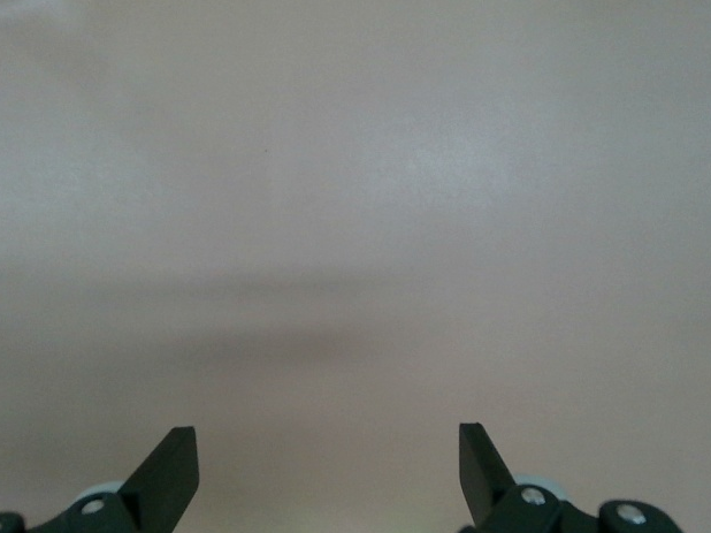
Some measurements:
the spot at pixel (681, 283) camera range: 62.3 centimetres
range to the spot at pixel (343, 22): 60.4 centimetres
measured depth of the spot at pixel (369, 10): 60.0 centimetres
camera-to-spot at pixel (237, 71) distance: 61.9 centimetres
